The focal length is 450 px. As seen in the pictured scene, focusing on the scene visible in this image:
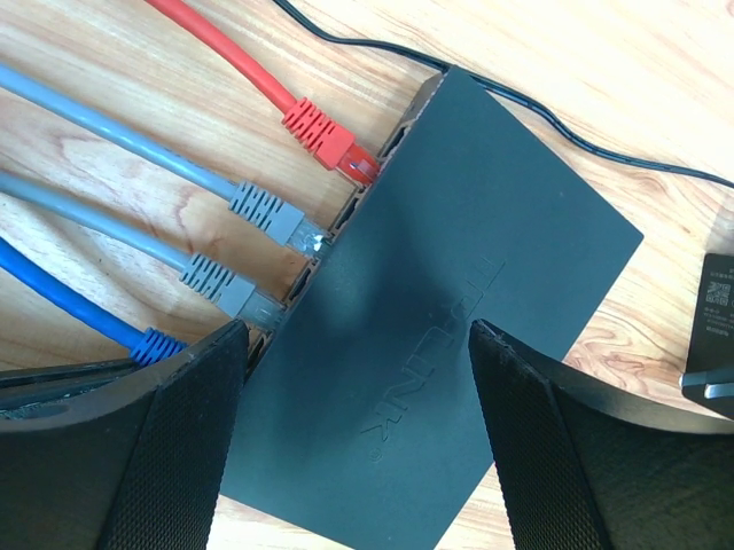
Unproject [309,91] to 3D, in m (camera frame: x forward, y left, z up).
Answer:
(0.152, 0.018, 0.063)

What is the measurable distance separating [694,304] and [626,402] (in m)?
0.17

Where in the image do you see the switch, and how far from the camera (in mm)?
(459, 288), 151 mm

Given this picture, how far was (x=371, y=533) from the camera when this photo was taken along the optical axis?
0.523 feet

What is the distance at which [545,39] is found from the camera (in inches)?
6.66

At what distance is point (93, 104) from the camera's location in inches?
5.43

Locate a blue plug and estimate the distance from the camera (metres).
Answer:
[155,345], 0.141 metres

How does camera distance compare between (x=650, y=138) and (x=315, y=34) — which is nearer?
(x=315, y=34)

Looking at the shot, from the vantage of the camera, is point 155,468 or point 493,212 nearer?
point 155,468

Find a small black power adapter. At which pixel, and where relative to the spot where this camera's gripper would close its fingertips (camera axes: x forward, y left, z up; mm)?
(713, 332), offset (55, -165, -8)

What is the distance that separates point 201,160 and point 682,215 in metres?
0.21

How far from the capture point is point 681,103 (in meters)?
0.19

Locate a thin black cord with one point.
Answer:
(541, 111)

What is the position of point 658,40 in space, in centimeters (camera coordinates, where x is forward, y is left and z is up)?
(18.1, -12.3, 9.6)

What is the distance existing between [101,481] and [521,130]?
14.4cm

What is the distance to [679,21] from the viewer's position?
182 millimetres

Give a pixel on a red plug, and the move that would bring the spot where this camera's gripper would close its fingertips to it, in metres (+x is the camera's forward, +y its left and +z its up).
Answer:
(327, 136), offset (-0.010, 0.010, 0.063)

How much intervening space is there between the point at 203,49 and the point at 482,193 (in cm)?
10.2

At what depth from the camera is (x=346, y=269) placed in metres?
0.14

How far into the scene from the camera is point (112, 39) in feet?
0.45

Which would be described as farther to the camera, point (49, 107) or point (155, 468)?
point (49, 107)

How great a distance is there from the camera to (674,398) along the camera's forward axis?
0.22m
